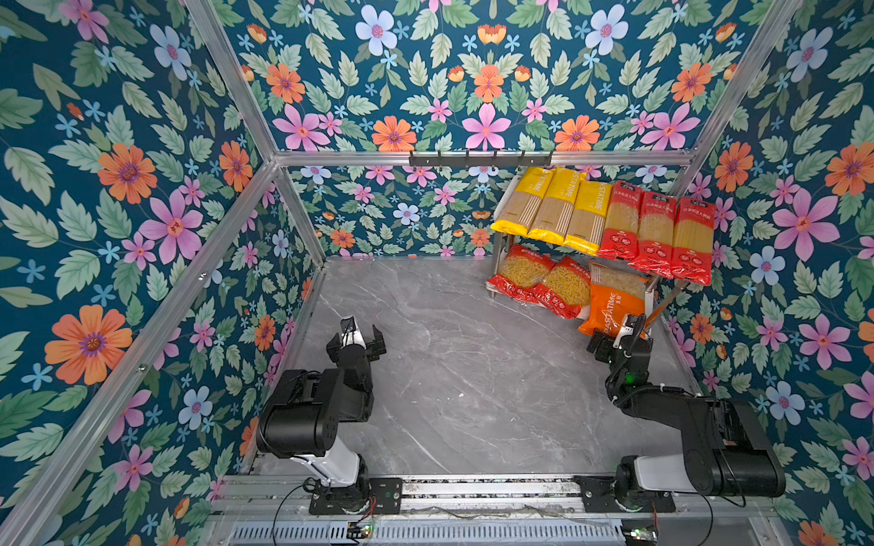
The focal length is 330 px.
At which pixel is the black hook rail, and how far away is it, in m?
(466, 161), 0.940 m
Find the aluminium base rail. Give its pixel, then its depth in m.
(238, 510), 0.744 m
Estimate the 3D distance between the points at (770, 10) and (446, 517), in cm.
128.2
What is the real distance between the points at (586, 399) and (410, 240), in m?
0.772
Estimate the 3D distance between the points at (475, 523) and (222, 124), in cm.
107.6
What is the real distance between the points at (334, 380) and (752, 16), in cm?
110.7
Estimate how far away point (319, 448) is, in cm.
46.8
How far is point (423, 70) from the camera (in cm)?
78.7
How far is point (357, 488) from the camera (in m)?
0.651
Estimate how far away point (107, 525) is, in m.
0.534
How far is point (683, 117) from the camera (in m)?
0.875
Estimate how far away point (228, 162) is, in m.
0.804
